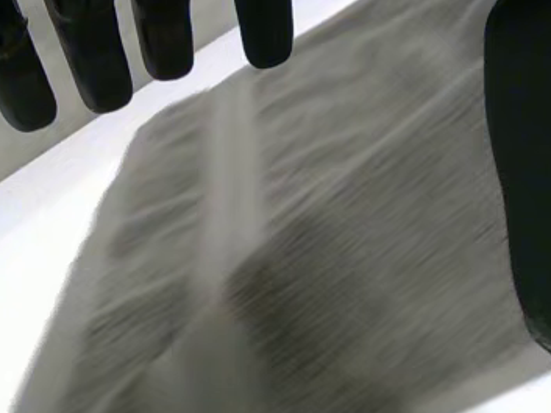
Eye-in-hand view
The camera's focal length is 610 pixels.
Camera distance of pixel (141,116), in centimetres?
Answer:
approx. 58.0 cm
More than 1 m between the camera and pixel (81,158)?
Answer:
no
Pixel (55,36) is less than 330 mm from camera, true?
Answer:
no
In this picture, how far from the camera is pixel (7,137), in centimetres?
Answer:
approx. 60.1 cm
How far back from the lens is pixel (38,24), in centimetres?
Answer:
approx. 60.3 cm
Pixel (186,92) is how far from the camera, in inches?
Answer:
approx. 22.8 in
